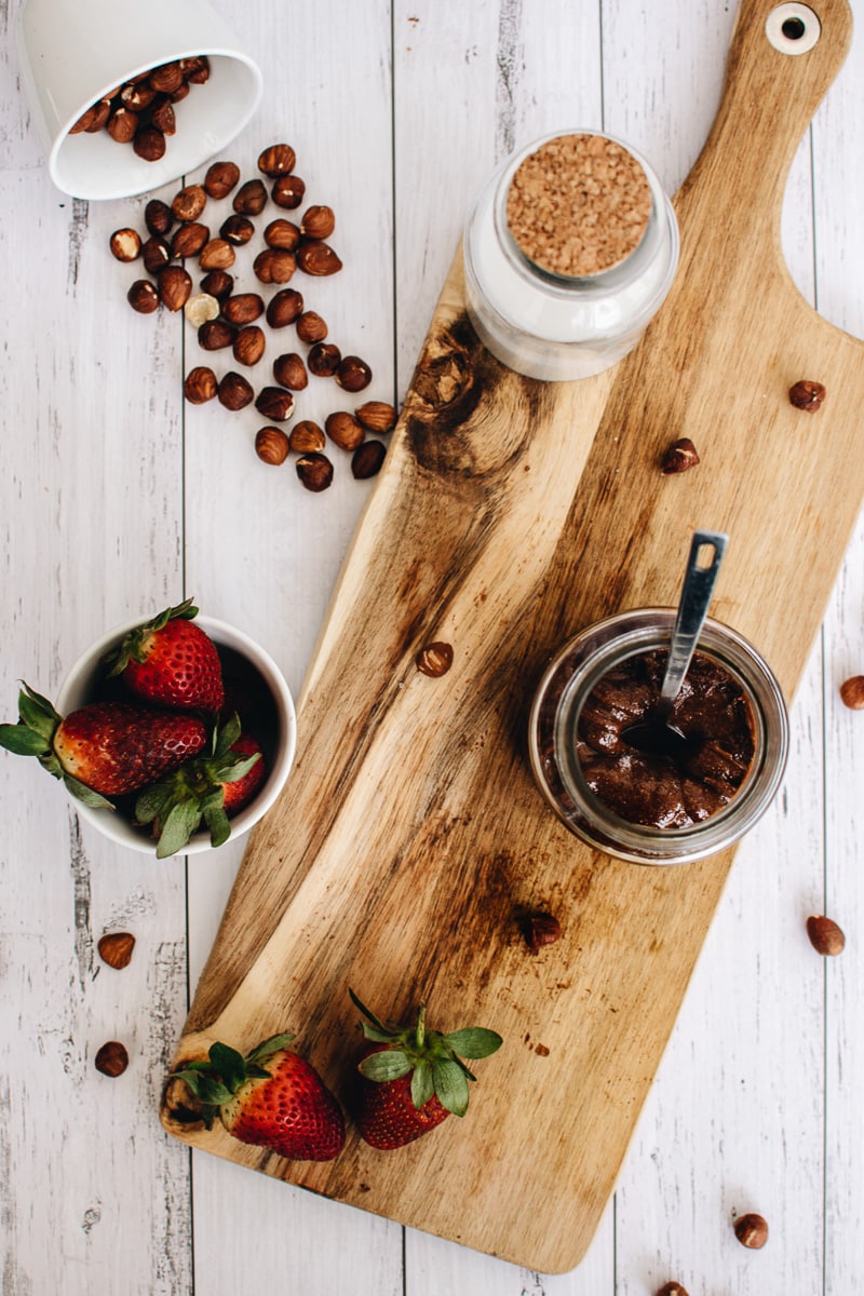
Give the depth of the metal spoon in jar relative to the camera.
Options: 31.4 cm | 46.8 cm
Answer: 46.8 cm
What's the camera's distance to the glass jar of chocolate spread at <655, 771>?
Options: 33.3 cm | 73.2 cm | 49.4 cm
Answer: 49.4 cm
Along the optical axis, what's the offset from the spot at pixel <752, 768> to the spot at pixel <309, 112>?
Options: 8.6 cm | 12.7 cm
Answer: 8.6 cm
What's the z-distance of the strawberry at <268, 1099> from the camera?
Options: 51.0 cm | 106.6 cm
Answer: 51.0 cm
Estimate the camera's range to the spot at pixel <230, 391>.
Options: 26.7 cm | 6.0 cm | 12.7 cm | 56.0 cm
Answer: 56.0 cm
